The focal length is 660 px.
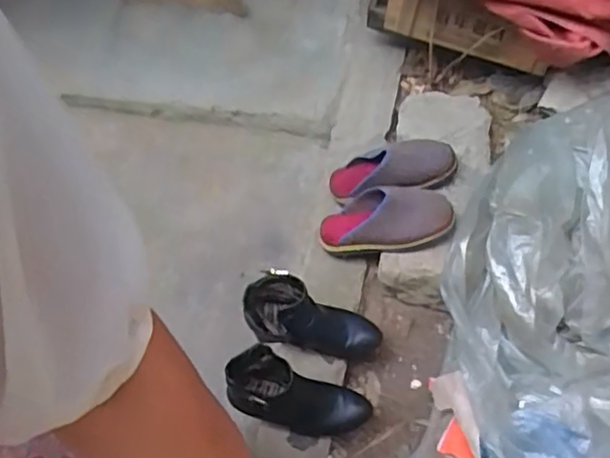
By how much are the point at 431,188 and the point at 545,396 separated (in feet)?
1.361

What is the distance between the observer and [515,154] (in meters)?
1.245

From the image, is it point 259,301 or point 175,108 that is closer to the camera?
point 259,301

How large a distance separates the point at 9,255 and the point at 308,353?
0.898 m

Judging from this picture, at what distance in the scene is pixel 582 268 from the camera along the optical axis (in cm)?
112.3

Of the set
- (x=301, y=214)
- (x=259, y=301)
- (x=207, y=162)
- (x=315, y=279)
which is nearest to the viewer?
(x=259, y=301)

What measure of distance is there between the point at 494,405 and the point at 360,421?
9.51 inches

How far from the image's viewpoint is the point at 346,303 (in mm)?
1202

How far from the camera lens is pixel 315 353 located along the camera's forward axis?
3.711 ft

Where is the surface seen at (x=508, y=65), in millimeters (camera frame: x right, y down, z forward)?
(414, -333, 1342)

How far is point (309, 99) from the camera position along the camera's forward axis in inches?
58.81

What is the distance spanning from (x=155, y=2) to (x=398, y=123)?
805 millimetres

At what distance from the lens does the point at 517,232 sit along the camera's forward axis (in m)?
1.128

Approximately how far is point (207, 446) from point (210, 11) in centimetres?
152.7

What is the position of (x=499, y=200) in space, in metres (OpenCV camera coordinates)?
(0.362, -0.053, 1.219)

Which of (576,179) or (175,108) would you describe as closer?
(576,179)

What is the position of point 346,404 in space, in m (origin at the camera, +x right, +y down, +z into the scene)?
(0.067, 0.284, 1.052)

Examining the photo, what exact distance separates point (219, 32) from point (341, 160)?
54.9 centimetres

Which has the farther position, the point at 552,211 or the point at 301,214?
the point at 301,214

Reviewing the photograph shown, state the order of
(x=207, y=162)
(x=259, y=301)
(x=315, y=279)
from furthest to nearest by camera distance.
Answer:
(x=207, y=162), (x=315, y=279), (x=259, y=301)

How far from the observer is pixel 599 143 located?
120.4 centimetres

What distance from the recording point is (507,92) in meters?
1.369

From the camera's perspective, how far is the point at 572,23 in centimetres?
116.7
